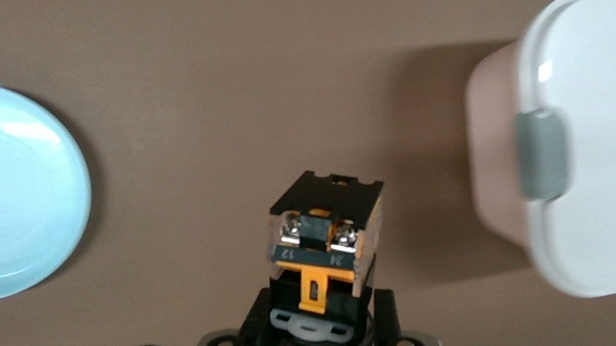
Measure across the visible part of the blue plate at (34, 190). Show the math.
Physical size ≈ 14.6 cm
Opposite edges: (46, 109), (46, 277)
Apparent size = 277 − 109 = 168 px
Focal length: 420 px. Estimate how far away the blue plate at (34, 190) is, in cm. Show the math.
Distance from the camera = focal length × physical size ÷ apparent size = 420 × 14.6 ÷ 168 = 36.5 cm
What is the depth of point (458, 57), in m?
0.446
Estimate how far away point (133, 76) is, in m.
0.382
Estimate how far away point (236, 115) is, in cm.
40.3
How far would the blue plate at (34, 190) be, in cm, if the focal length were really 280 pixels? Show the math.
Distance from the camera = focal length × physical size ÷ apparent size = 280 × 14.6 ÷ 168 = 24.3 cm
